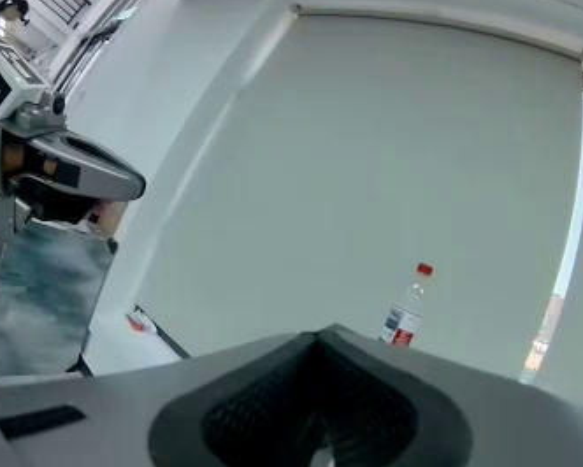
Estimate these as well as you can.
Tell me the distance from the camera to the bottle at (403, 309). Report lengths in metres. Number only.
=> 0.505
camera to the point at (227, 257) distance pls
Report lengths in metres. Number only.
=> 1.244
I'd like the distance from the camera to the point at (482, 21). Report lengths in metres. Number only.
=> 0.883
